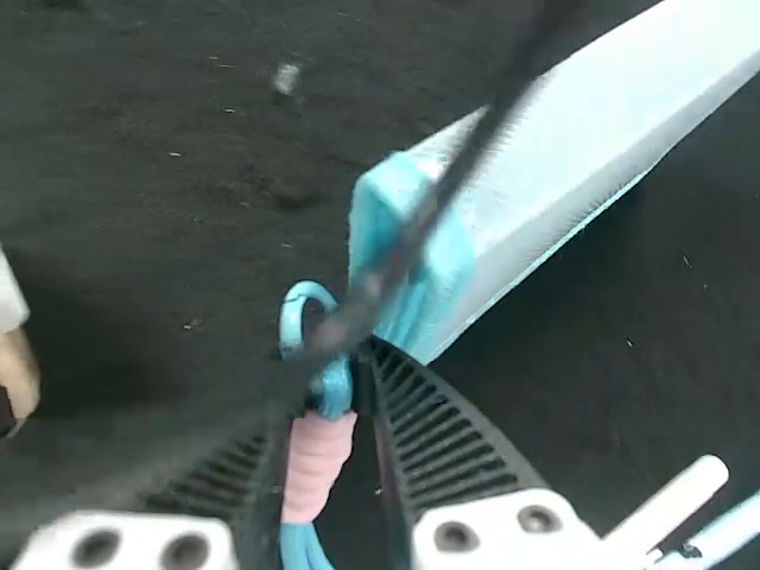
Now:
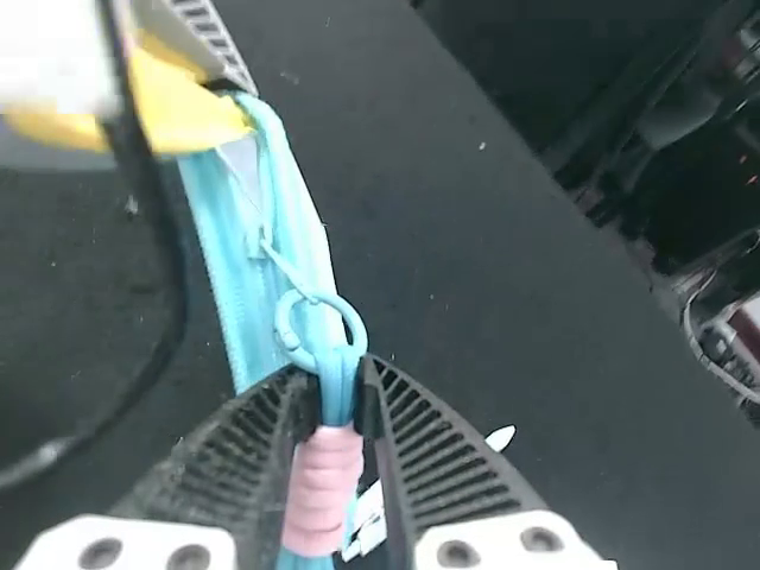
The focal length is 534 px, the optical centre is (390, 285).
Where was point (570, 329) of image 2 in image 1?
out of view
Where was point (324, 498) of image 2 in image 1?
moved
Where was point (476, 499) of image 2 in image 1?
on the gripper
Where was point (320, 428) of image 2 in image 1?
moved
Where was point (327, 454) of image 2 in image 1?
moved
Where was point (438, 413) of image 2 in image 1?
on the gripper
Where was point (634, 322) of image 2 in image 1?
out of view
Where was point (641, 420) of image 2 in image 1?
out of view
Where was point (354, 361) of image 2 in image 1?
moved
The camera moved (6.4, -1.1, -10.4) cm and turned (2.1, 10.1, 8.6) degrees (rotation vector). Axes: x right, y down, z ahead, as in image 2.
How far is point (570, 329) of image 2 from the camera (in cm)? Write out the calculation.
In image 1: out of view, so can't triangulate
Estimated depth: about 42.2 cm
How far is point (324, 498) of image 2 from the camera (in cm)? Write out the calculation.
In image 1: it moved, so can't triangulate
Estimated depth: about 13.5 cm
